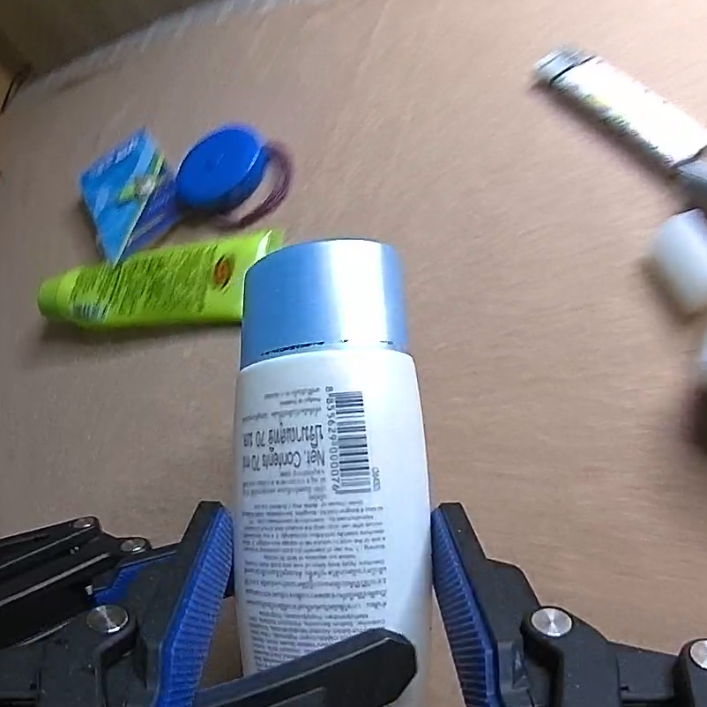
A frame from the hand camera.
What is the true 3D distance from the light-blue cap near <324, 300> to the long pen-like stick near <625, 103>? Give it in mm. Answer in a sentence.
The long pen-like stick near <625, 103> lies at a distance from the light-blue cap near <324, 300> of about 163 mm.
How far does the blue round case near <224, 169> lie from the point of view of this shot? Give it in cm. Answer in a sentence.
The depth of the blue round case near <224, 169> is 25.7 cm.
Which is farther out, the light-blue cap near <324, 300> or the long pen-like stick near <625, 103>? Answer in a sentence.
Looking at the light-blue cap near <324, 300> and the long pen-like stick near <625, 103>, the one further back is the long pen-like stick.
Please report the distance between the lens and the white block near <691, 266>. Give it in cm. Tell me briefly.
The white block near <691, 266> sits 14.5 cm from the camera.
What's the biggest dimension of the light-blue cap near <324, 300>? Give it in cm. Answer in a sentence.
End to end, the light-blue cap near <324, 300> spans about 3.4 cm.
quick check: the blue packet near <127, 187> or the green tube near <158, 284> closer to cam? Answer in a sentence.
When the blue packet near <127, 187> and the green tube near <158, 284> are compared by distance to the camera, the closer is the green tube.
